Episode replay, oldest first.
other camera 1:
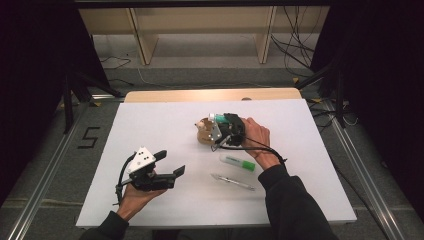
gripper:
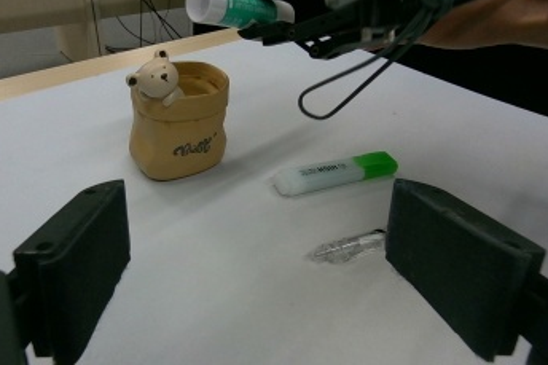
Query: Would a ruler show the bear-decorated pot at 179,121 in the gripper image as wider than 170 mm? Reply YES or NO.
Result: NO.
